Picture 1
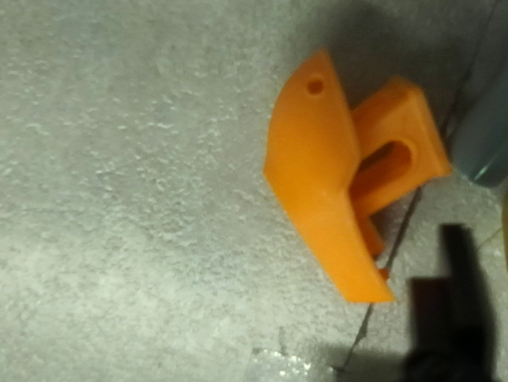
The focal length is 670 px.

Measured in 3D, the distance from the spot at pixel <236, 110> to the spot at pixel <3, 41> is 5.7 centimeters.
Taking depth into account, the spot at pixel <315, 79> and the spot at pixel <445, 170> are 3.7 centimeters apart.
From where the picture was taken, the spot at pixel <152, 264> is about 18.9 centimeters away.
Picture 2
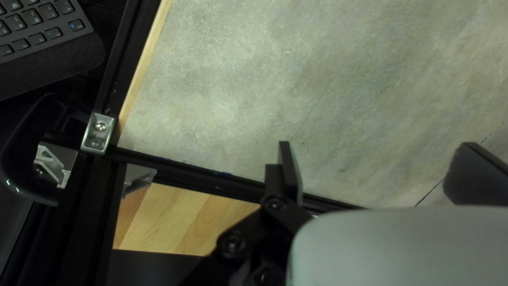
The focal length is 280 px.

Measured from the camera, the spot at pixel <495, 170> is 12.0 centimeters away.
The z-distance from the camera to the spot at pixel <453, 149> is 42.3 centimeters.
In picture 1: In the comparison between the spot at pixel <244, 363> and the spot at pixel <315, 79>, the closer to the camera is the spot at pixel <315, 79>.
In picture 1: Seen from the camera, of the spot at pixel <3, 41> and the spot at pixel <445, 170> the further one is the spot at pixel <3, 41>.
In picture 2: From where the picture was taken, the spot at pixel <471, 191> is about 13.3 centimeters away.
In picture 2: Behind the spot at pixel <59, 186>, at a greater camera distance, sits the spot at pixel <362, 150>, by 12.3 centimeters.
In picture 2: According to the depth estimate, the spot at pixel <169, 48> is 23.2 centimeters from the camera.
